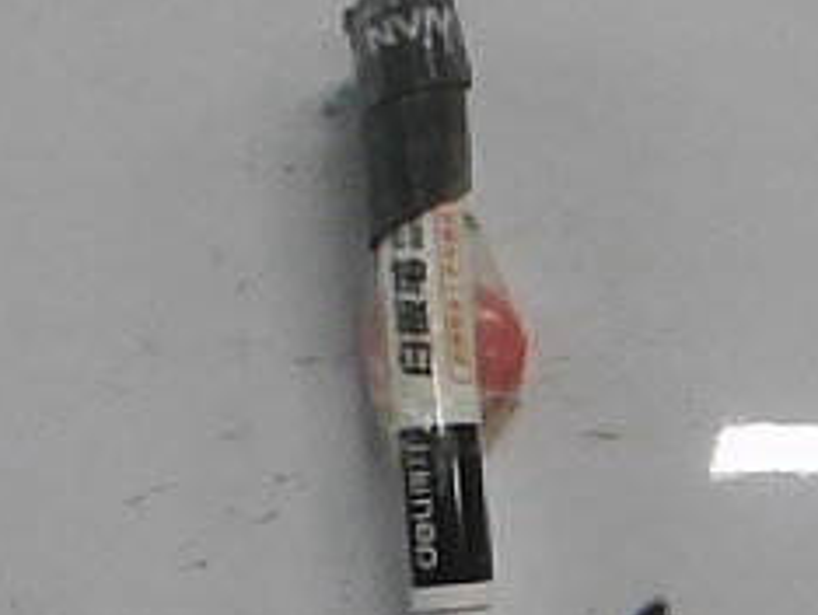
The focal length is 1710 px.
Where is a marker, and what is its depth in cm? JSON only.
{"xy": [407, 36], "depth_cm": 29.2}
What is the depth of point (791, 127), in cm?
34.1
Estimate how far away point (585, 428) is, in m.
0.337
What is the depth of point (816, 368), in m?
0.336
